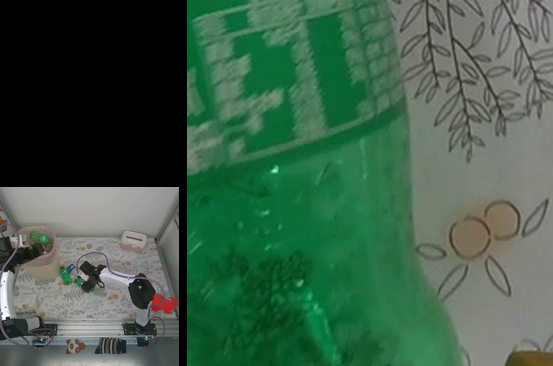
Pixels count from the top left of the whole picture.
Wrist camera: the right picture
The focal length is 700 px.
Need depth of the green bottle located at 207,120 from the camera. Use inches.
approx. 3.2 in

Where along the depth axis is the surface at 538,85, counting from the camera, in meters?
approx. 0.157 m

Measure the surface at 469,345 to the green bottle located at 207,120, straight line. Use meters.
approx. 0.104 m

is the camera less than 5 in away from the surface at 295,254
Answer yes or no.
yes

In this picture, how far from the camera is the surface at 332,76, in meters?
approx. 0.088 m

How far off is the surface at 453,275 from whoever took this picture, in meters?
approx. 0.162 m

